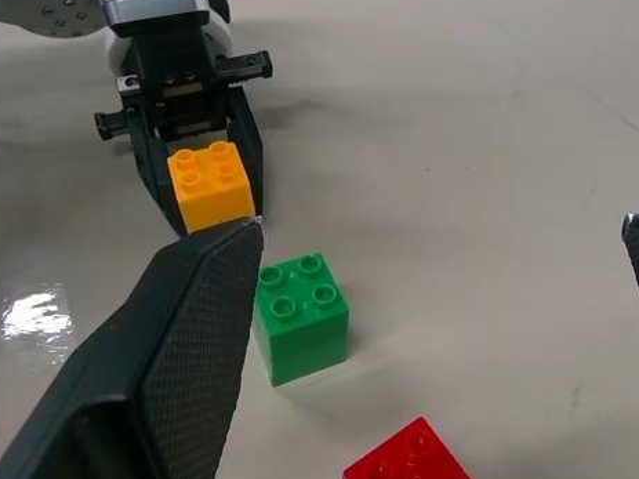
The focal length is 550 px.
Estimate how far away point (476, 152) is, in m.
0.335
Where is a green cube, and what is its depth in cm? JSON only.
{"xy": [302, 312], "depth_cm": 19.7}
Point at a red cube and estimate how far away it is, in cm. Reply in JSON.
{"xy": [413, 474], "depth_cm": 15.9}
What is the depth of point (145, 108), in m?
0.273
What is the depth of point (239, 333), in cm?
8.6
